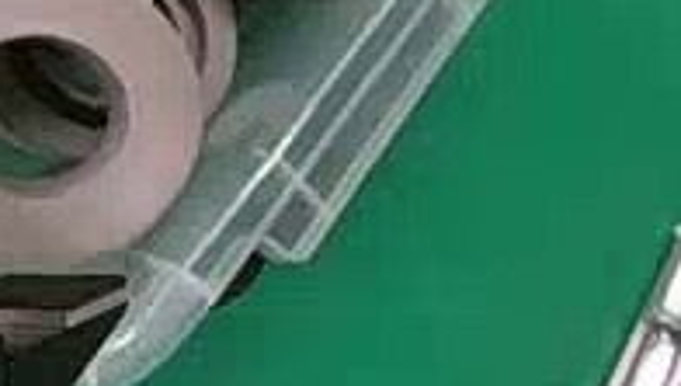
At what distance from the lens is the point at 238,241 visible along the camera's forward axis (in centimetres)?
23.6

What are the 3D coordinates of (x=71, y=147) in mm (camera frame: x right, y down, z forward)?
(-98, -18, 294)

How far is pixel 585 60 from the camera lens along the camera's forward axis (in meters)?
0.478

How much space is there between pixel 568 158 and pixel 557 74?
5.5 centimetres

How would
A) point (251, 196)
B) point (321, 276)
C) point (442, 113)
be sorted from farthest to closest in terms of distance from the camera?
point (442, 113) > point (321, 276) > point (251, 196)

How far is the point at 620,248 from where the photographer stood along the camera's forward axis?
0.494m

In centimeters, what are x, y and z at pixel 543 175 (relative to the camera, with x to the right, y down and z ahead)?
(12.9, -1.1, 46.4)

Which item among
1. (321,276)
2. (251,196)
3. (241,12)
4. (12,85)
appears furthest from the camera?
(321,276)

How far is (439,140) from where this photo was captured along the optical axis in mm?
431

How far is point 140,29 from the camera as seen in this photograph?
250mm

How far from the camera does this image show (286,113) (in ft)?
0.830

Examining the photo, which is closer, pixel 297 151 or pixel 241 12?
pixel 297 151

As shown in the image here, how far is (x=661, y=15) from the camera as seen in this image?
0.509 metres

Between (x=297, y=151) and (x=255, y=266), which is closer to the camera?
(x=297, y=151)

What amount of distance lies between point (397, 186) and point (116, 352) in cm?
22.6

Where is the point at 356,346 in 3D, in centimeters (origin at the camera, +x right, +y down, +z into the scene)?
(1.0, 8.0, 41.2)

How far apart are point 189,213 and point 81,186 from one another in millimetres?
34

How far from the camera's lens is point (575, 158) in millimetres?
476

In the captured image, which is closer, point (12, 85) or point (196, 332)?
point (12, 85)

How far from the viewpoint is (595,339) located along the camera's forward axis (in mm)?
485

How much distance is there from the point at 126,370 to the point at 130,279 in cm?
4.5

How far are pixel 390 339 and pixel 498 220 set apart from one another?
96 mm
